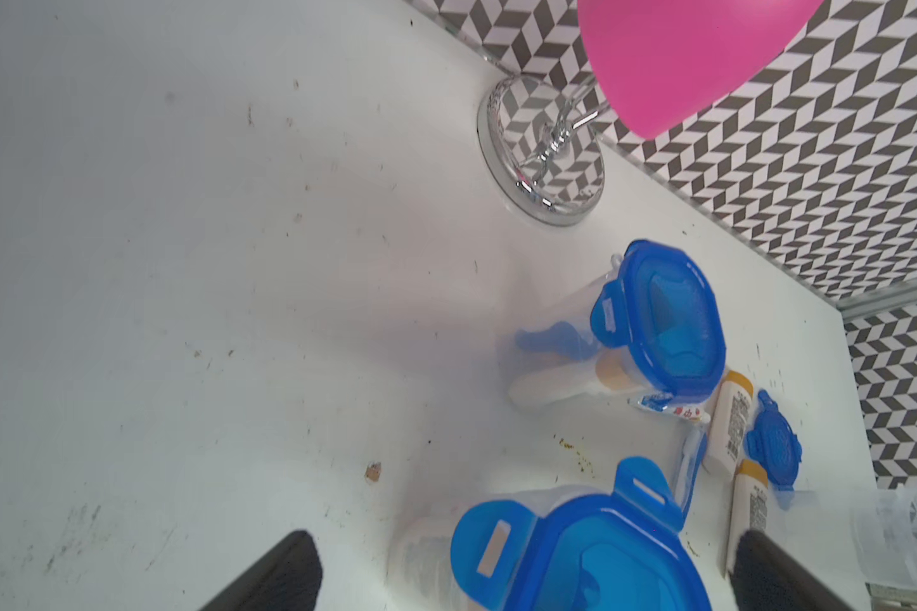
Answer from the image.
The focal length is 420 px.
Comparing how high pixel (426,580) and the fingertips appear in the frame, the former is lower.
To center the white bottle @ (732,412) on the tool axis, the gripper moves 242 mm right and 219 mm down.
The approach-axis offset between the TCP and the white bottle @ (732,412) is 300 mm.
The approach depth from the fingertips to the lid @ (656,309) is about 149 mm.
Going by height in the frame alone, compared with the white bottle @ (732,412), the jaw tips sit lower.
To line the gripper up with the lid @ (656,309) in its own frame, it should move 83 mm right and 23 mm down.
